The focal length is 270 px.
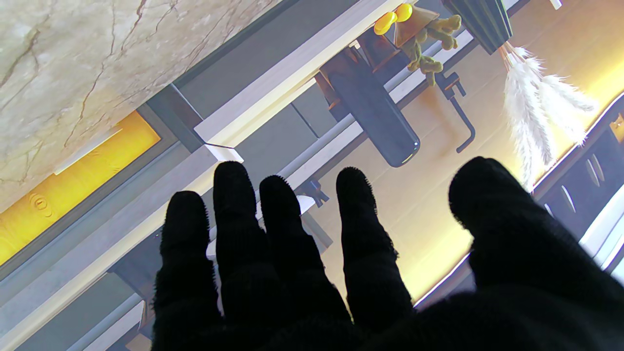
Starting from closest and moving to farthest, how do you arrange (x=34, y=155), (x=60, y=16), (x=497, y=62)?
1. (x=60, y=16)
2. (x=34, y=155)
3. (x=497, y=62)

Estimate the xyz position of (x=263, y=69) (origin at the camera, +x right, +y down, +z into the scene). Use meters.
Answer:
(-0.088, -0.191, 0.483)

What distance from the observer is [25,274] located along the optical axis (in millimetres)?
422

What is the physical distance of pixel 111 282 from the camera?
44.5 cm

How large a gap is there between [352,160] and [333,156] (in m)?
0.037

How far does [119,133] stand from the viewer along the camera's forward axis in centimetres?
44.6

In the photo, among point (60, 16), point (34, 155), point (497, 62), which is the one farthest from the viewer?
point (497, 62)

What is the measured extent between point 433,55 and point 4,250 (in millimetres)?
833

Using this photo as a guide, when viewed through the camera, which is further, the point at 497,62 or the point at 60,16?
the point at 497,62

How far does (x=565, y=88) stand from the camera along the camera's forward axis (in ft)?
1.986

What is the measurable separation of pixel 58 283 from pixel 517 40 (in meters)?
1.000

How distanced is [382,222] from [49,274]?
0.580 m

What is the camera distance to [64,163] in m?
0.424

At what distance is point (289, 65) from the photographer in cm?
49.0

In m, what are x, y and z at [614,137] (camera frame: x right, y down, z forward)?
(0.743, -0.093, 0.638)

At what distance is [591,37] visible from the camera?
62.1 centimetres

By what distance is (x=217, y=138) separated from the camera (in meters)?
0.471

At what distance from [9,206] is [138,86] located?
0.973ft

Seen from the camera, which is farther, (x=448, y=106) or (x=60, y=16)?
(x=448, y=106)

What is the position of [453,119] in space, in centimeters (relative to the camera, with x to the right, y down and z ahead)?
(29.1, -11.4, 54.7)

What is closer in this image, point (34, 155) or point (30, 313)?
point (34, 155)

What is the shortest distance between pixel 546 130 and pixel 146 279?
87.4 centimetres

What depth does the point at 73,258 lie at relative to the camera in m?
0.435
